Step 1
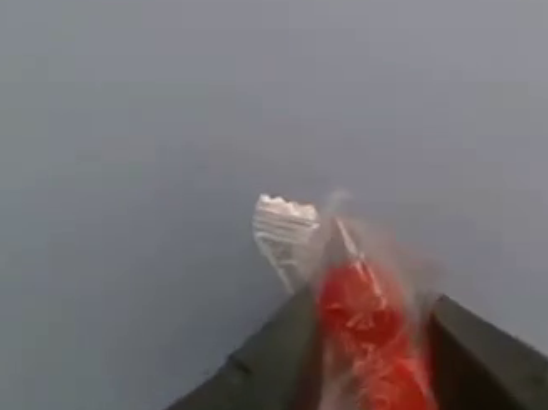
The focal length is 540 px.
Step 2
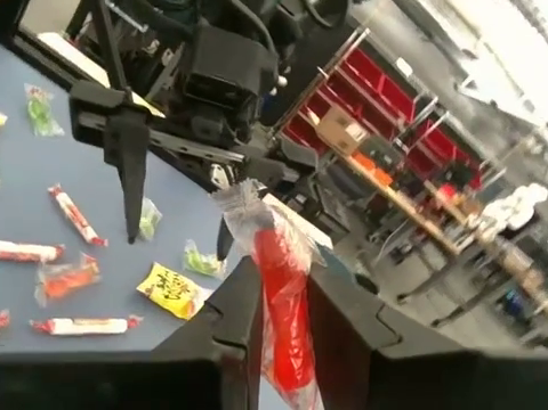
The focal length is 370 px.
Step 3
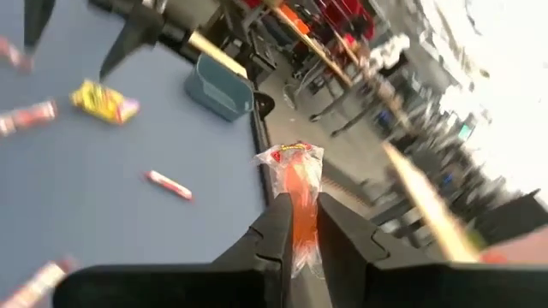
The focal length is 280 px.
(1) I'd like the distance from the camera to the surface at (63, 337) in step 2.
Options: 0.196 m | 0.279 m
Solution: 0.279 m
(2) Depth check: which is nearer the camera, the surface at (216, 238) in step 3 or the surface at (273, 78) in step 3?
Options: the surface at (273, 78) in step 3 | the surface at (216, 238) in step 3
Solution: the surface at (216, 238) in step 3
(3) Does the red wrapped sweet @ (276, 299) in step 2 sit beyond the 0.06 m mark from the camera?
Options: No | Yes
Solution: Yes
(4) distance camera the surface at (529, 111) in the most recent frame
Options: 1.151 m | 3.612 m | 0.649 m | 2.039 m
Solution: 3.612 m
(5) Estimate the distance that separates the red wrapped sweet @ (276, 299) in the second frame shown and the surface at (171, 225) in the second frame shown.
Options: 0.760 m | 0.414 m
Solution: 0.414 m
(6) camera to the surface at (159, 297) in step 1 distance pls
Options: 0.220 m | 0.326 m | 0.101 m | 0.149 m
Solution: 0.101 m
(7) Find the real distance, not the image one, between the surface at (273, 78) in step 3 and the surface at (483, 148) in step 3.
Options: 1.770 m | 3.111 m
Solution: 3.111 m
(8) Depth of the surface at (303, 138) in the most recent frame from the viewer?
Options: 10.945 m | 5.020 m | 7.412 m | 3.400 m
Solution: 3.400 m
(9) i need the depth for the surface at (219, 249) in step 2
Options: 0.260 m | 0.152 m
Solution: 0.260 m
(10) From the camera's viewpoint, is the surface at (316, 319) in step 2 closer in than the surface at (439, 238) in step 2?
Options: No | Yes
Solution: Yes
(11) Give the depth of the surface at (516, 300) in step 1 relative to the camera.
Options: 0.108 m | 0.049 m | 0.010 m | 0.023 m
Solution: 0.108 m
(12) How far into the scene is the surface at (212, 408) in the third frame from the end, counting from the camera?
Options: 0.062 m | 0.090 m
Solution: 0.062 m
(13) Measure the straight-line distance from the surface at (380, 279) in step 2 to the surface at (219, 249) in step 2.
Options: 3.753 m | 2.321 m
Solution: 3.753 m
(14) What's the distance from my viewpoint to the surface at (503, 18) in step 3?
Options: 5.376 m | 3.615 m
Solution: 3.615 m
